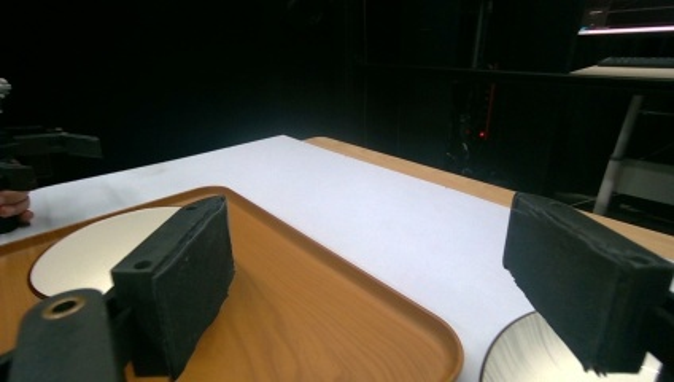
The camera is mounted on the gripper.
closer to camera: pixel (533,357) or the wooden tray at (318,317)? pixel (533,357)
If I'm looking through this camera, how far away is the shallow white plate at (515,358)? 0.20m
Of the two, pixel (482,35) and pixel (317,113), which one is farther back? pixel (482,35)
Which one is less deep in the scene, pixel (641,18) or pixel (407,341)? pixel (407,341)
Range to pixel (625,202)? 1.69m
